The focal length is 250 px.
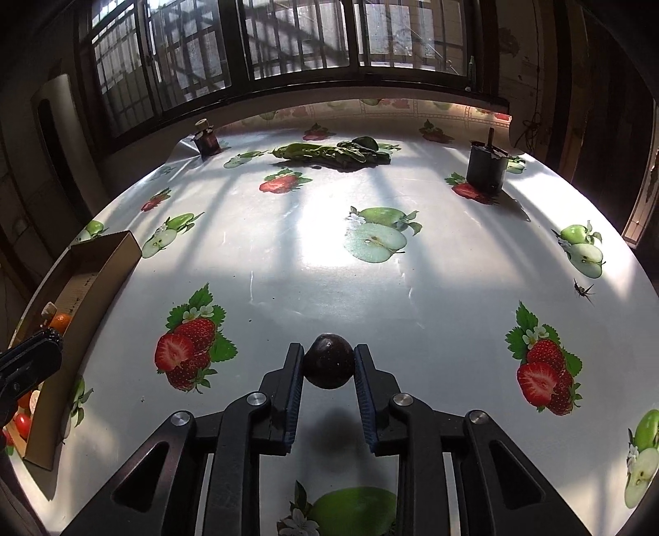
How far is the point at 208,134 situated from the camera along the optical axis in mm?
508

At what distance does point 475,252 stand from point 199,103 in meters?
1.617

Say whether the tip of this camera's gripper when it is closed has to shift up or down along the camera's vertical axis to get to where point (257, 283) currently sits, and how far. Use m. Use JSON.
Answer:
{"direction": "up", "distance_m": 0.038}

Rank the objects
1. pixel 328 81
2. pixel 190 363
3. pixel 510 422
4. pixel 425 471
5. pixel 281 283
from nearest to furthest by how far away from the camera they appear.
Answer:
pixel 425 471, pixel 510 422, pixel 190 363, pixel 281 283, pixel 328 81

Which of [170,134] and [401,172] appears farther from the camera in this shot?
[170,134]

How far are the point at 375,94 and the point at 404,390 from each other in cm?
120.9

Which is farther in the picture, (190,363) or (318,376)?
(190,363)

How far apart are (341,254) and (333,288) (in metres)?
0.039

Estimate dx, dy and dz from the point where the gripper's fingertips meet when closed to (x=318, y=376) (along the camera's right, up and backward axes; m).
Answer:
(-0.004, -0.004, 0.022)

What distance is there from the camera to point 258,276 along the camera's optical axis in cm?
20.6

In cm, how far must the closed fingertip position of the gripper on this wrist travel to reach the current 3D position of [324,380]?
2.3

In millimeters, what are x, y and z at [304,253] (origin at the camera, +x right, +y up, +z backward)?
(-18, 27, -220)

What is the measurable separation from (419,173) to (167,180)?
0.520 metres

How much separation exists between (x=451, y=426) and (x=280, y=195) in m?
0.302

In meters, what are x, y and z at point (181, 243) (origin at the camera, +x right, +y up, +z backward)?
(-0.168, 0.048, -0.258)

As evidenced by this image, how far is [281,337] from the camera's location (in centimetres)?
16.5

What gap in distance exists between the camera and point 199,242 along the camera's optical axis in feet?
0.832

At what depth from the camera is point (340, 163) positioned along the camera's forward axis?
35.5 centimetres

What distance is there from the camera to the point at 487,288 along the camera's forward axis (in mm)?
173

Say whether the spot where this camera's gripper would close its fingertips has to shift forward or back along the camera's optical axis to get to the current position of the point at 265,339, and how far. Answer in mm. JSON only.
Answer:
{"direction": "forward", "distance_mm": 35}

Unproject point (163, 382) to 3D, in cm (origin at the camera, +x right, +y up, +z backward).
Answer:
(-11.6, -7.0, -14.5)

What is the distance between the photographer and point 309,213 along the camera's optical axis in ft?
0.869

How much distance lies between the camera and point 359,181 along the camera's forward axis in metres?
0.310

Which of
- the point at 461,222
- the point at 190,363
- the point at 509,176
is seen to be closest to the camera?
the point at 190,363

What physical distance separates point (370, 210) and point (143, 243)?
301mm

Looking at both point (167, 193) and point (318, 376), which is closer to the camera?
point (318, 376)

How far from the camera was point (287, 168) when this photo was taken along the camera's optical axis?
0.369 meters
